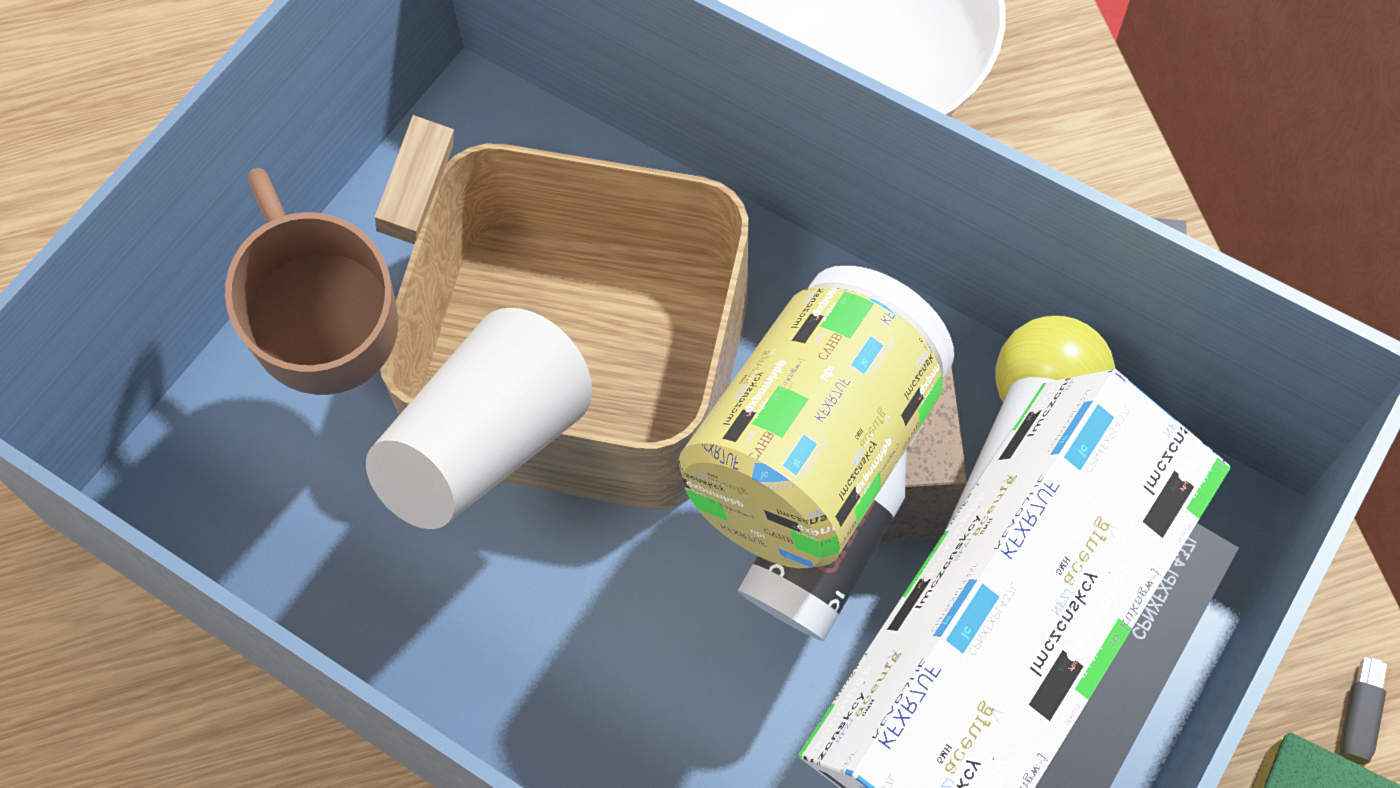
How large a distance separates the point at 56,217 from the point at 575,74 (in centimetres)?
33.6

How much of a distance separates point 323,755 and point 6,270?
374 mm

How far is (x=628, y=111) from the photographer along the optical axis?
39.57 inches

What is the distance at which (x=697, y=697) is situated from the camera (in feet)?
2.87

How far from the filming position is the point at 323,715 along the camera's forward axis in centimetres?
87.7

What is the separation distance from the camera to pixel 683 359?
3.143ft

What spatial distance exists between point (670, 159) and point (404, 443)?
34.7cm

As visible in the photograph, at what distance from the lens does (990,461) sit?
780 millimetres

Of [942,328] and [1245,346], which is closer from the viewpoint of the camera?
[942,328]

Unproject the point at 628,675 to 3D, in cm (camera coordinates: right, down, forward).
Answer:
(-3.9, 15.2, 88.0)

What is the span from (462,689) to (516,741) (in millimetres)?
42

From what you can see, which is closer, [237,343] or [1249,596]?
[1249,596]

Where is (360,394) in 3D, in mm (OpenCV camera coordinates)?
(-199, 0, 956)

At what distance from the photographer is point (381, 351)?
833mm

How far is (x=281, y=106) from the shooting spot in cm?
91.6

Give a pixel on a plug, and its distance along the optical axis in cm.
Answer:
(1364,713), 85.1 cm

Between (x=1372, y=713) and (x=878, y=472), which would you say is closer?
(x=878, y=472)

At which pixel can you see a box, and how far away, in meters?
(1022,596), 0.682 meters

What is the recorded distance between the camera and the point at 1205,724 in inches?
30.51
